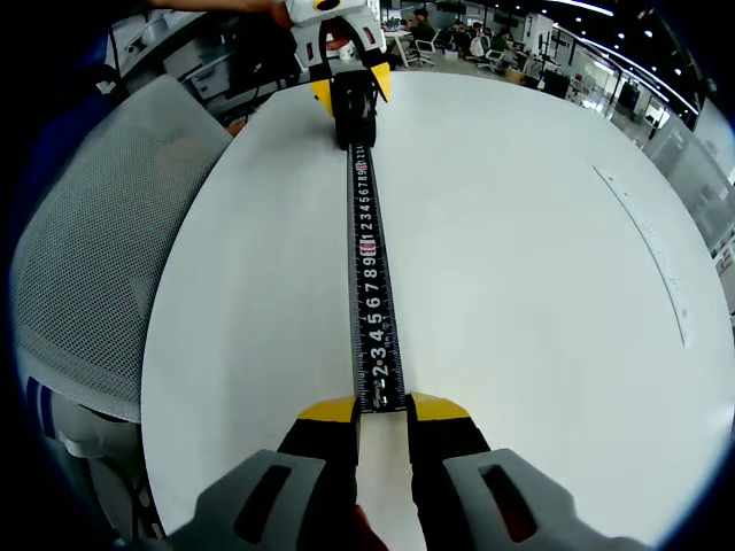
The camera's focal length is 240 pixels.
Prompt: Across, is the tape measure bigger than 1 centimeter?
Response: yes

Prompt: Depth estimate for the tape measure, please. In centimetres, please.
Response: 12.4 centimeters

